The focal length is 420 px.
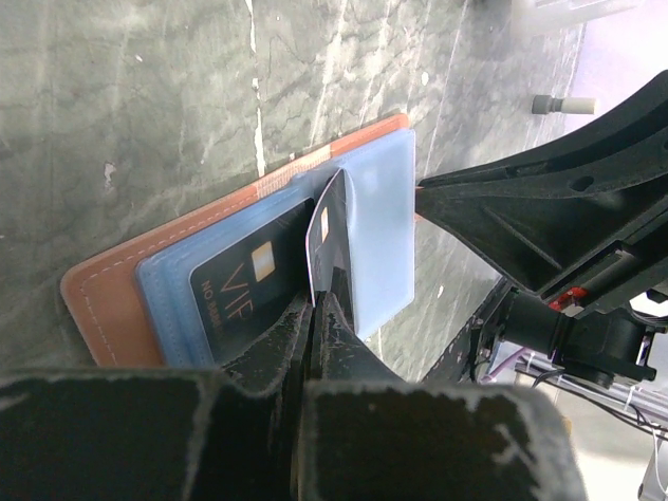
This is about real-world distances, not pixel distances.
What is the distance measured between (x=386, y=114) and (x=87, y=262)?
0.454ft

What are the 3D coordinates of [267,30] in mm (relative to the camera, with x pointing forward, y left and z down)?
(122, 20, -65)

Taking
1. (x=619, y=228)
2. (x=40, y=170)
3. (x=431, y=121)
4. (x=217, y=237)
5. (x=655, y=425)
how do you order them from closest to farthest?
(x=40, y=170), (x=217, y=237), (x=619, y=228), (x=431, y=121), (x=655, y=425)

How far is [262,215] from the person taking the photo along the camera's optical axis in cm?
13.2

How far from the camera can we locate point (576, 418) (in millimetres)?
934

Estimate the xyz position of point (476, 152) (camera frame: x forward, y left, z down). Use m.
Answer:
(0.301, -0.104, -0.071)

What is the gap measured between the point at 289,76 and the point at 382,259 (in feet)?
0.32

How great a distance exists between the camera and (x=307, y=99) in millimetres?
143

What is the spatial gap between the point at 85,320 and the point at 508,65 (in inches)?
12.96

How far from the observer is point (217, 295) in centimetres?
12.1

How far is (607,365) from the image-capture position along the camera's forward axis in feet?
1.30

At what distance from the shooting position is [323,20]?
0.14m

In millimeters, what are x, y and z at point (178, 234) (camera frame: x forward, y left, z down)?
(112, 42, -4)

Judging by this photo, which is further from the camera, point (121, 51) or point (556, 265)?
point (556, 265)

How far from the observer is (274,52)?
12.6 cm

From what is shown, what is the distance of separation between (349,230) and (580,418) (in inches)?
39.98

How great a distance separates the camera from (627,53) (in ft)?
1.88

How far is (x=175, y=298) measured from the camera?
11.1cm

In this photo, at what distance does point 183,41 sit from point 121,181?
0.04 m

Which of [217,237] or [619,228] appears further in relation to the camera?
[619,228]

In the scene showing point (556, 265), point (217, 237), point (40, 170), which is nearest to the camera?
point (40, 170)

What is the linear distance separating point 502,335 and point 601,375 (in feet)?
0.35

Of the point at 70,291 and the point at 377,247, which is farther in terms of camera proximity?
the point at 377,247
